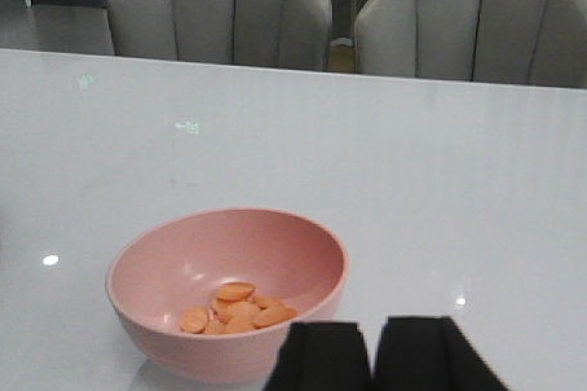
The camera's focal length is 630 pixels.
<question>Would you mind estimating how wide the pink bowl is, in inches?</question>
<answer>Looks like 4.9 inches.</answer>
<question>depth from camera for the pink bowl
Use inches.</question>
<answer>I'd say 15.7 inches.</answer>
